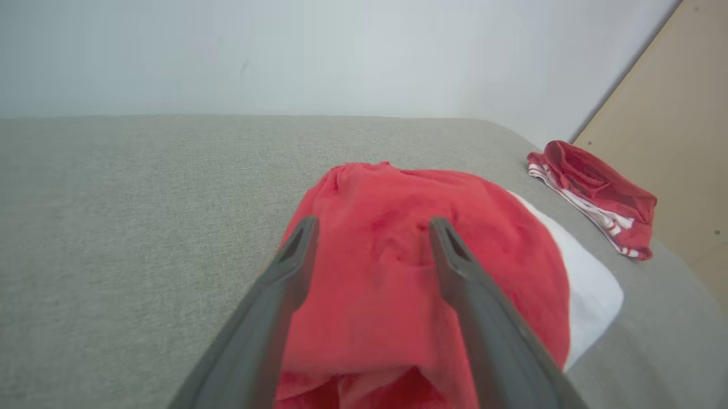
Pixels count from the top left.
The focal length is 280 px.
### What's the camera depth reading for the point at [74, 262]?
14.9 cm

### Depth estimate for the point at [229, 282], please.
16.4 cm

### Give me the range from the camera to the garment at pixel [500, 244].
11.4 cm

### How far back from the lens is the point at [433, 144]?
38.4 cm

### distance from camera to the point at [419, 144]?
37.2 cm

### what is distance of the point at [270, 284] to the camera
7.4 cm

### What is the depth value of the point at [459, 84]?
70.3 cm

